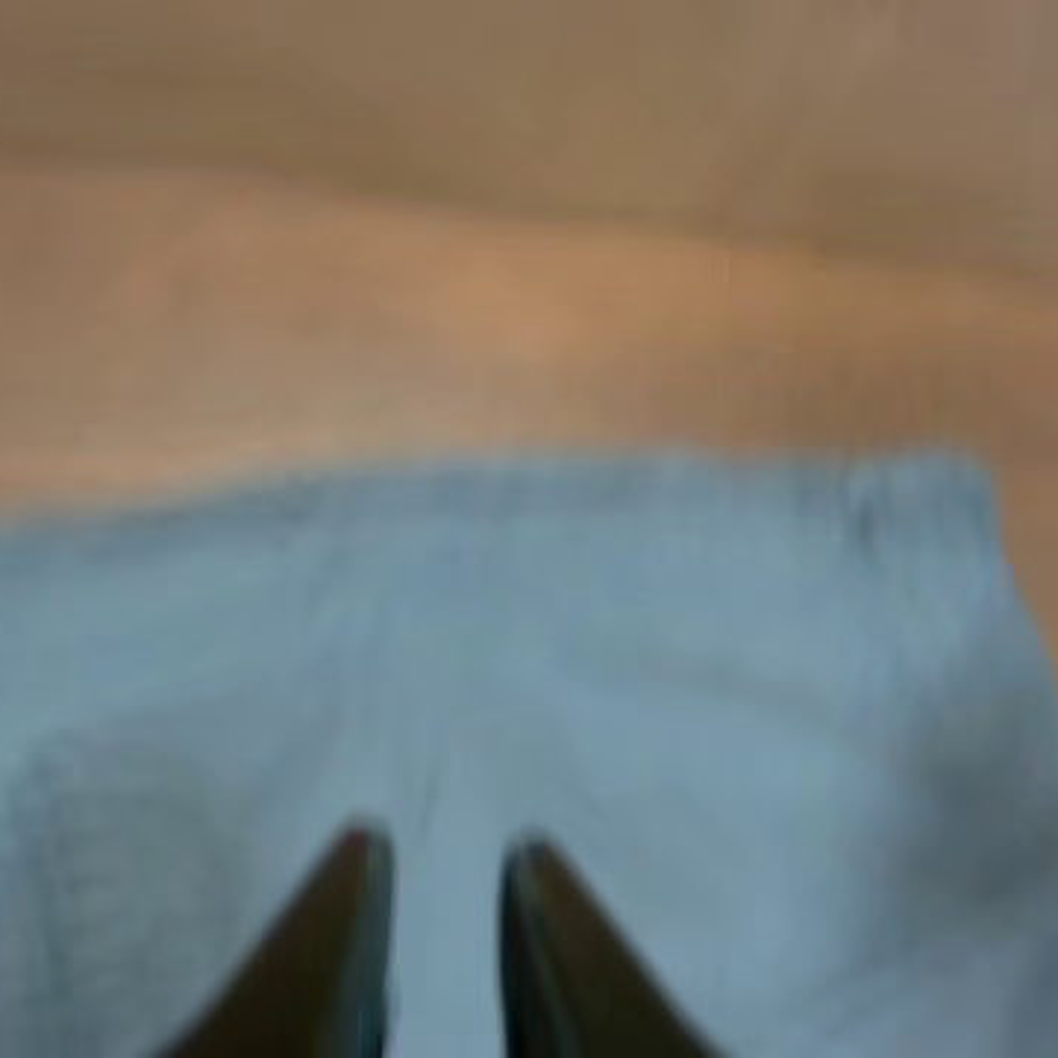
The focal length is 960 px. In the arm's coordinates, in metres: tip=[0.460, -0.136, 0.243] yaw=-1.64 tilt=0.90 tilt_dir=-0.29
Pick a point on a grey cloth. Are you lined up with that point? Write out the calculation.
Grey cloth: pixel (33, 733)
Spot straight below the gripper: (243, 919)
Gap right in the picture ≈ -0.075 m
Gap up in the picture ≈ 0.058 m
Picture right, in the arm's axes = (cos(yaw), sin(yaw)) = (cos(-1.64), sin(-1.64)) = (-0.069, -0.998)
Picture up, in the arm's axes = (-sin(yaw), cos(yaw)) = (0.998, -0.069)
Move = gap right × picture right + gap up × picture up = -0.075 × (-0.069, -0.998) + 0.058 × (0.998, -0.069) = (0.063, 0.071) m
Goal = tip + move = (0.460, -0.136) + (0.063, 0.071) = (0.523, -0.065) m
Length of the move = √(0.063² + 0.071²) = 0.095 m
Lined up (within 0.02 m)? 0.095 ≥ 0.02, so no
